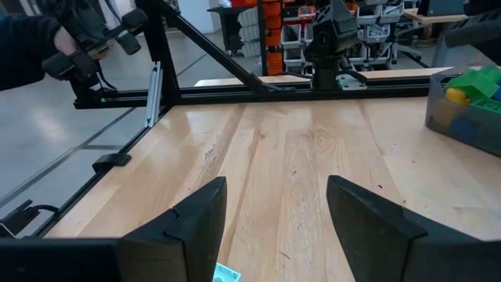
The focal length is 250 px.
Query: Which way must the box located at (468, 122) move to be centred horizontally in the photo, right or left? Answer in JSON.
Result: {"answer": "left"}
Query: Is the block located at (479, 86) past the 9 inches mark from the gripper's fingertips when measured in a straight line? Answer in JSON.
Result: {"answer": true}
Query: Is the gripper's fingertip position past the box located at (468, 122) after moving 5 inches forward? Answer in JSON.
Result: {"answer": false}
